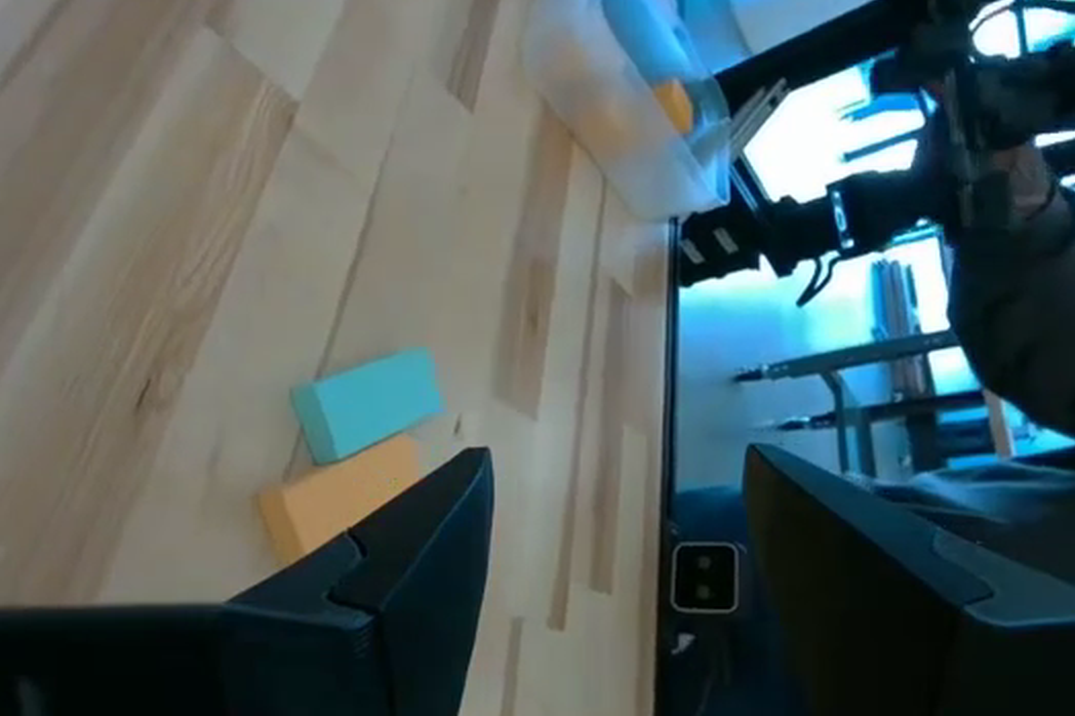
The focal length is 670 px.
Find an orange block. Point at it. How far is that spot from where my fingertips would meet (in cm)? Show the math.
Where the fingertips would meet: pixel (617, 478), depth ≈ 11.0 cm
Orange block: pixel (314, 507), depth ≈ 22.6 cm
Forward = object depth - fingertip depth = 22.6 - 11.0 = 11.6 cm
Right of the fingertips ≈ -9.2 cm
Down from the fingertips ≈ 3.1 cm
Distance = √(forward² + right² + down²) = √(11.6² + (-9.2)² + 3.1²) = 15.1 cm
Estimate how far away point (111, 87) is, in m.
0.213
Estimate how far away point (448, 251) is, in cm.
33.2
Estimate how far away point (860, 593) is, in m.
0.072
